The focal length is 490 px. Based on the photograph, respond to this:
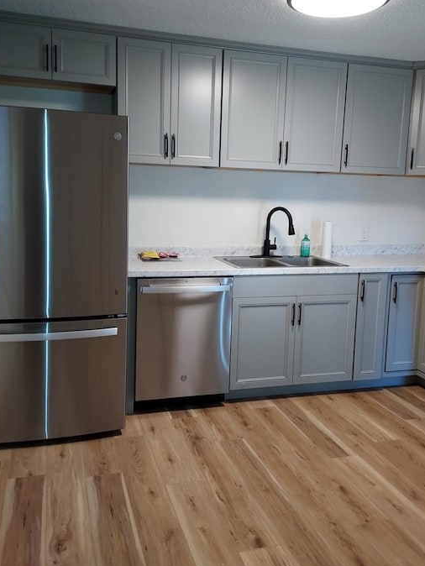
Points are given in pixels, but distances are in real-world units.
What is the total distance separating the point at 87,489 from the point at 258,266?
1895 millimetres

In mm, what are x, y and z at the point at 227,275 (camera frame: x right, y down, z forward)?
(90, -46, 3022)

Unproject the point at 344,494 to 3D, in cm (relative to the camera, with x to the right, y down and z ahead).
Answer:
(61, 97, 233)

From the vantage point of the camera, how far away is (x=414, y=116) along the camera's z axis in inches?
138

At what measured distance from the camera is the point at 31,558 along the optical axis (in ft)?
6.13

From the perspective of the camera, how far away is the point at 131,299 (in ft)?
9.50

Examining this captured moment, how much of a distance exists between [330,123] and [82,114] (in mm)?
1768

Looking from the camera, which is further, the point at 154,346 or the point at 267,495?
the point at 154,346

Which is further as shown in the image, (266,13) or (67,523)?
(266,13)

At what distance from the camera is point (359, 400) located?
11.1 ft

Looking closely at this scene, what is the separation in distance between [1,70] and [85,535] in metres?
2.36

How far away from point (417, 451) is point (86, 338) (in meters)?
1.89

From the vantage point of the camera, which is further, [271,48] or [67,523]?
[271,48]

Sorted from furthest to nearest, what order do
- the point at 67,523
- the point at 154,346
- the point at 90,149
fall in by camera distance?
the point at 154,346 → the point at 90,149 → the point at 67,523

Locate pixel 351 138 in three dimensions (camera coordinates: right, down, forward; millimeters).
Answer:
(976, -1019, 3427)

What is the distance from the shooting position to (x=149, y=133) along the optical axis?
3.02 metres

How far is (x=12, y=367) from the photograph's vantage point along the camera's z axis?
2543mm

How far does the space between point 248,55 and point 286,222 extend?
3.99 feet

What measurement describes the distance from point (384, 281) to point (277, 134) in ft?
4.05

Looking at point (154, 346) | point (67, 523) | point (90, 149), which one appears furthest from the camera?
point (154, 346)

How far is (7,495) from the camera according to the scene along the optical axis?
7.31 feet

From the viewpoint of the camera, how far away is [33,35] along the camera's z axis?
269 cm

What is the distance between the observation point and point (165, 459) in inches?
101
